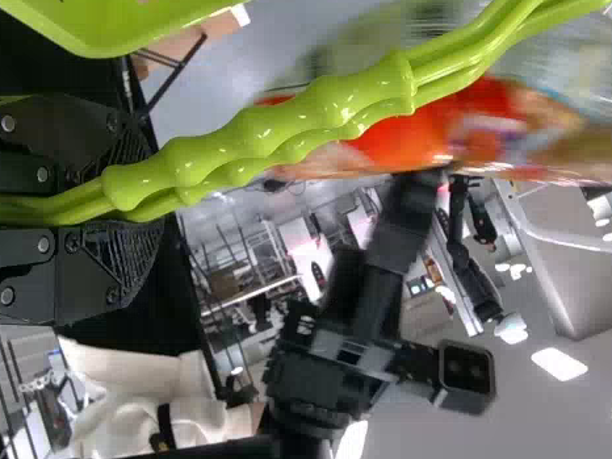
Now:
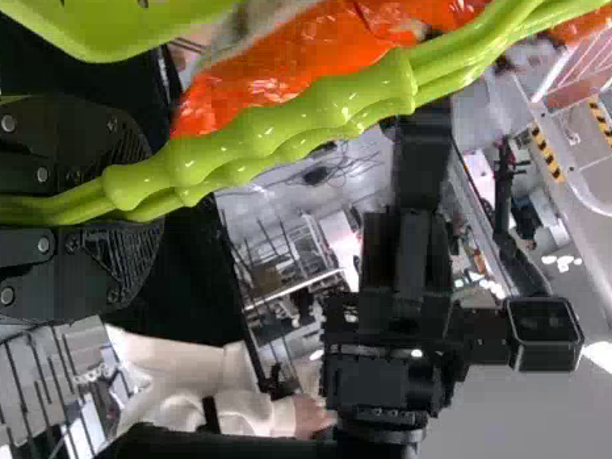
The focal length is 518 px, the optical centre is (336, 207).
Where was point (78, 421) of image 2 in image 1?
[22, 431]
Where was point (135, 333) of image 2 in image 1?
[90, 345]
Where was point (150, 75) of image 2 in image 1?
[113, 84]
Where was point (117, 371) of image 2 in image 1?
[66, 378]
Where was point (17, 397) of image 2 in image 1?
out of view
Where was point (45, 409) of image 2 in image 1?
out of view
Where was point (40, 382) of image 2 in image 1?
out of view
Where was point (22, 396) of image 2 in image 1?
out of view
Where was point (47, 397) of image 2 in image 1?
out of view
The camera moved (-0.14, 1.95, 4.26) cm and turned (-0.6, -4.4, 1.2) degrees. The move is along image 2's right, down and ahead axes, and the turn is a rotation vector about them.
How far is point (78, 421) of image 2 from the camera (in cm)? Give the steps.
Same point in image 1: (22, 431)
Lens distortion: small
Corrected for the turn = (22, 431) rotated by (0.6, 4.4, -1.2) degrees = (80, 421)
Disparity in x = 80 - 78 = 2 px, too small to triangulate
Depth ≈ 612.9 cm
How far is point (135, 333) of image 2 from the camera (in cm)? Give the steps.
Same point in image 1: (90, 345)
Lens distortion: small
Corrected for the turn = (90, 345) rotated by (0.6, 4.4, -1.2) degrees = (140, 339)
Disparity in y = 339 - 333 = 6 px, too small to triangulate
Depth ≈ 132.5 cm
